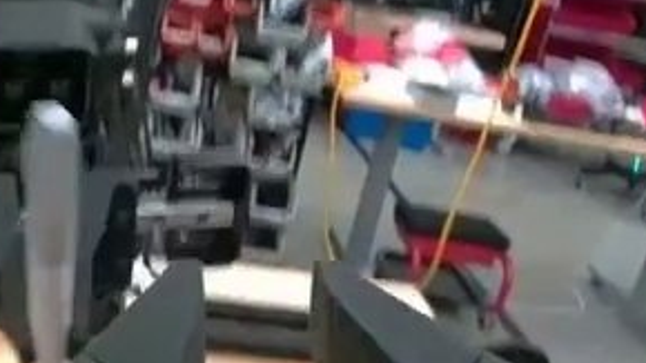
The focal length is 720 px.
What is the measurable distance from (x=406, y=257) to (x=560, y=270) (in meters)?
1.01

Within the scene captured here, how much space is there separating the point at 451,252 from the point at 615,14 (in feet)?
10.55

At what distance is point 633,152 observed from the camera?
2487mm

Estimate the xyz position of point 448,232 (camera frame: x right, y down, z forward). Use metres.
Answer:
(0.392, 0.165, 2.462)

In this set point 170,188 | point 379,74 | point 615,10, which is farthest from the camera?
point 615,10

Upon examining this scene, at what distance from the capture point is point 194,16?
7.047ft

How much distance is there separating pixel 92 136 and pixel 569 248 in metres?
3.60

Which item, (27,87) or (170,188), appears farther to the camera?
(170,188)

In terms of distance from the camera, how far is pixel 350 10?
8.342 ft

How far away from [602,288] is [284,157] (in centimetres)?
167.0

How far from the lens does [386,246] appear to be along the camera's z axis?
2.89 metres

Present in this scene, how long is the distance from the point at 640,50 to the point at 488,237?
2.73m

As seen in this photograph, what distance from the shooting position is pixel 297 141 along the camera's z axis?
2.32 metres

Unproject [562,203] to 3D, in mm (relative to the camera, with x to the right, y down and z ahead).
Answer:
(1301, 120, 4342)

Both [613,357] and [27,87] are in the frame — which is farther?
[613,357]

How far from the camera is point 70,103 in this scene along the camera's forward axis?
284 mm

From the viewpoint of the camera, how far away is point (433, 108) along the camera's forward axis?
232.5 centimetres

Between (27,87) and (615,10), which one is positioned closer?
(27,87)

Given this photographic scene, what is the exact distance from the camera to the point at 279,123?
2249 mm

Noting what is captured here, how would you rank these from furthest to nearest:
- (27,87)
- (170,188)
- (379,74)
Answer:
(379,74)
(170,188)
(27,87)

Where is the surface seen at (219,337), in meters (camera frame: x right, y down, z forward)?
(-0.097, 0.144, 0.662)

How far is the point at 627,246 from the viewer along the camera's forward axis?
3.85 meters

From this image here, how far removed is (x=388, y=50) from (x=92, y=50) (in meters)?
2.49
